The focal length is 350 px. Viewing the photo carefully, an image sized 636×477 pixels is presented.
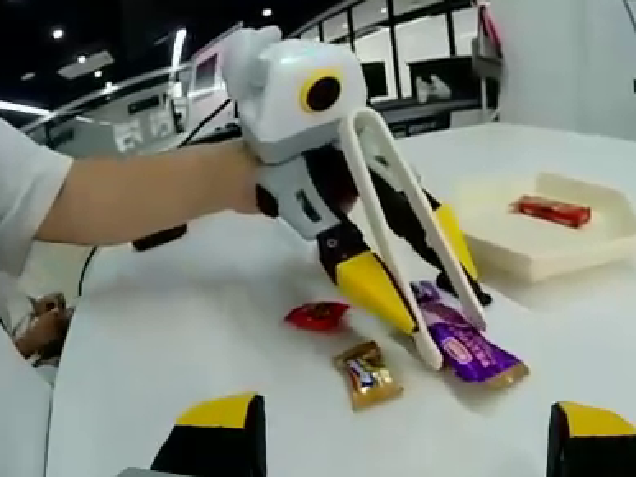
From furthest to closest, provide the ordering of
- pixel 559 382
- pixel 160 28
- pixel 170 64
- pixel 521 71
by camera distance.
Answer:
1. pixel 170 64
2. pixel 521 71
3. pixel 160 28
4. pixel 559 382

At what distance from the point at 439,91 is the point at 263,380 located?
2529 mm

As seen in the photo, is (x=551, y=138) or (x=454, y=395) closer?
(x=454, y=395)

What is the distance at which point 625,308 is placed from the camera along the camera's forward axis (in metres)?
0.161

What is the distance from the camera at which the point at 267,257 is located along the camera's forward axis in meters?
0.361

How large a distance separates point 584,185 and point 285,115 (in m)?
0.318

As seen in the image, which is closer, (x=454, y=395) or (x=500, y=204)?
(x=454, y=395)

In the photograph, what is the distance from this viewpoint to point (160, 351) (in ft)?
0.802

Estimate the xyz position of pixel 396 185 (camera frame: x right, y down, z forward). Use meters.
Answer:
(0.047, -0.033, 0.206)

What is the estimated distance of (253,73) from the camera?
0.619ft

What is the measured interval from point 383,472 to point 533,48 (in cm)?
273.9

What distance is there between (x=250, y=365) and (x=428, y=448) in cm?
12.3

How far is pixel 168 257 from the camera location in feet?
1.404

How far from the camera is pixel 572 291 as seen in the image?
195 millimetres

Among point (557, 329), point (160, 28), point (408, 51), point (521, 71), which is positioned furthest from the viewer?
point (408, 51)

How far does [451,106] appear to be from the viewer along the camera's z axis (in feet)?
7.305

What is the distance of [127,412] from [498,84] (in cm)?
288.4

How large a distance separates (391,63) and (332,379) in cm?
469.9

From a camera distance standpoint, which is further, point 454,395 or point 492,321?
point 492,321

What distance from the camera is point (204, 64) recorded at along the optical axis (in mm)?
870

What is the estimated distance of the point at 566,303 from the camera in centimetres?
18.6

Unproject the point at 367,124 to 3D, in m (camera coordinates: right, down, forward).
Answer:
(0.023, -0.057, 0.164)

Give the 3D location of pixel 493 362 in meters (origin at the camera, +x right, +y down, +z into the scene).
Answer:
(0.085, 0.063, 0.149)
